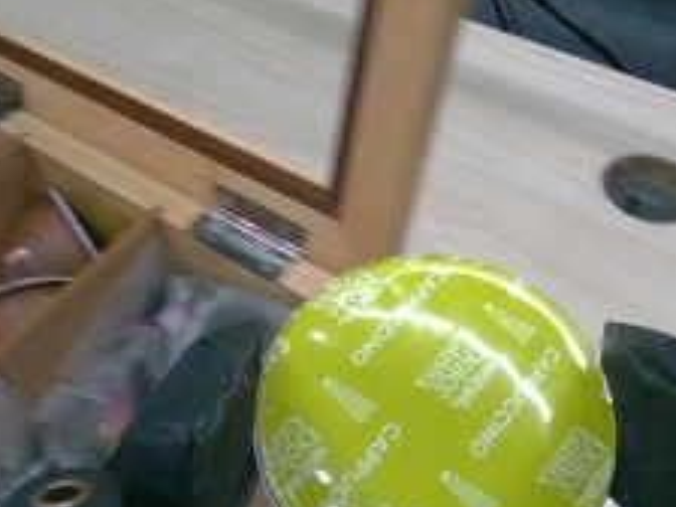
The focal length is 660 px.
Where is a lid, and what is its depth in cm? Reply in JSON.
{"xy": [212, 49], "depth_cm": 40.0}
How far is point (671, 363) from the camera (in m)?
0.079
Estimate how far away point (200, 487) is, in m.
0.067
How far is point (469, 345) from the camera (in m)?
0.084
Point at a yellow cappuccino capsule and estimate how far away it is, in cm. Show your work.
Pixel: (433, 420)
Opposite edges: (258, 430), (614, 430)
Apparent size = 614 − 258 = 356 px
True size ≈ 4.6 cm
Depth = focal length × true size ÷ apparent size = 660 × 4.6 ÷ 356 = 8.5 cm
